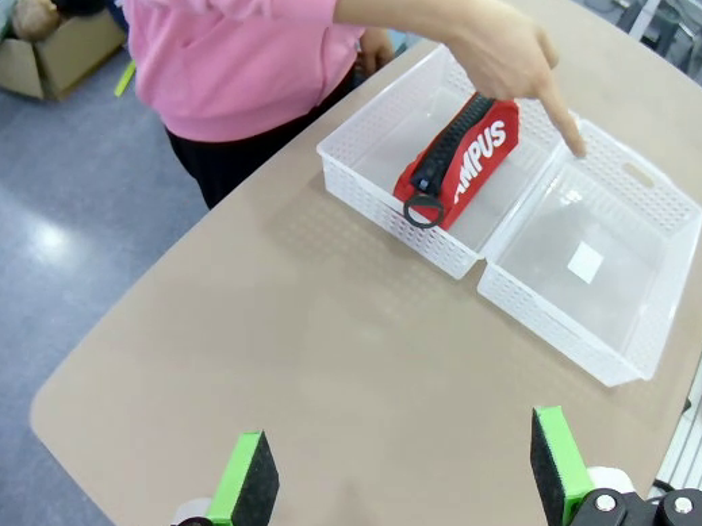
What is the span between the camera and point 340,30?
669mm

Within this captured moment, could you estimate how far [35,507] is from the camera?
111.5 cm

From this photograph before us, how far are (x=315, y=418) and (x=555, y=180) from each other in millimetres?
444

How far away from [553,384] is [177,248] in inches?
17.53

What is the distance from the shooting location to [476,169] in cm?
57.7

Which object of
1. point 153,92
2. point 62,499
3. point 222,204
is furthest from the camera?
point 62,499

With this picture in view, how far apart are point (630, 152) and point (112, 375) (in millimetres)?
684

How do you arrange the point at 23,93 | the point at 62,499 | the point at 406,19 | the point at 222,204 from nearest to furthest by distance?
the point at 406,19 < the point at 222,204 < the point at 62,499 < the point at 23,93

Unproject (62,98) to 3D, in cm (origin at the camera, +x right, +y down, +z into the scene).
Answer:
(-130.3, -76.5, 187.7)

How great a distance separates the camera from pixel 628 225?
0.605 meters

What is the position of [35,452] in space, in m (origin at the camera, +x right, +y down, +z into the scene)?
(-0.968, 0.558, 1.199)

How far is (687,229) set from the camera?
554 mm

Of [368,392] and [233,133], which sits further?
[233,133]

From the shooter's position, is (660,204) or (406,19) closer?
(406,19)

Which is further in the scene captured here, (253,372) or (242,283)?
(242,283)

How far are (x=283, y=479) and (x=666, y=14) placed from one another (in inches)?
103.72

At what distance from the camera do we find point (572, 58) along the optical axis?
0.779 m

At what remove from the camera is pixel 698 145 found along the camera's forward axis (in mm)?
717

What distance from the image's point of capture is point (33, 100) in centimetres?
188.6

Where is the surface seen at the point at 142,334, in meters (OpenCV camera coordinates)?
(-0.220, 0.073, 0.483)

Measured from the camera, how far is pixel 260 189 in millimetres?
580

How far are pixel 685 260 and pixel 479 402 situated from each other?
0.318m

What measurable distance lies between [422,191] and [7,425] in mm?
1489
